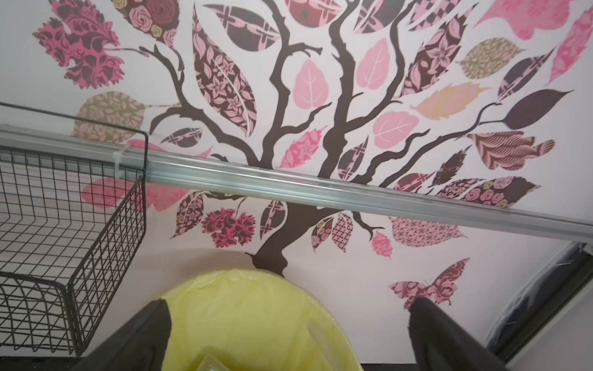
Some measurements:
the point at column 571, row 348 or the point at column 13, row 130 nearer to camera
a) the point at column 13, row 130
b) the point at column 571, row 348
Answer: a
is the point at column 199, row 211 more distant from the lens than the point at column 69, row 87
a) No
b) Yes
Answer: b
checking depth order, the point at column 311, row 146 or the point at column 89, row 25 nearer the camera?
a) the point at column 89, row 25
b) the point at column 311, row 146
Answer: a
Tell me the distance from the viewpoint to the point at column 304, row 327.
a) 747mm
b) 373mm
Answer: b
